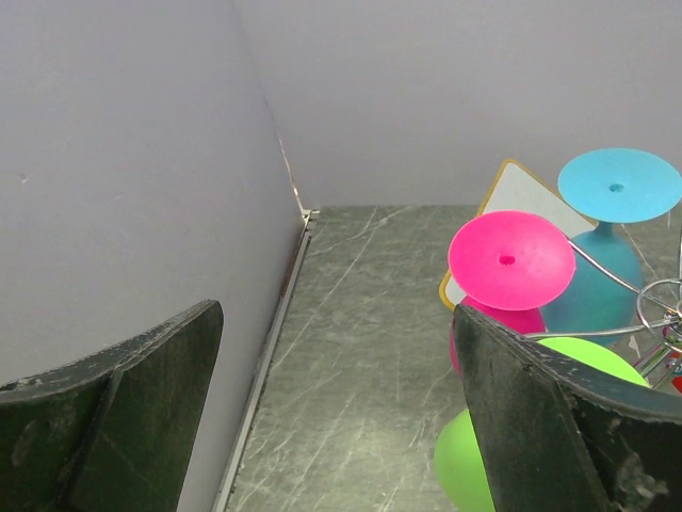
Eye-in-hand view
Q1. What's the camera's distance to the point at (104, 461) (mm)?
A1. 77

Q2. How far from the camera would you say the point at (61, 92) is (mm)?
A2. 316

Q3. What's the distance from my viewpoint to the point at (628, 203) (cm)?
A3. 28

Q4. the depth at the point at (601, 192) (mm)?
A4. 292

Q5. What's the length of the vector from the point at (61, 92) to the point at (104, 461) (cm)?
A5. 34

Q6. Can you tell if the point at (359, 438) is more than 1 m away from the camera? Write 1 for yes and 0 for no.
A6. 0

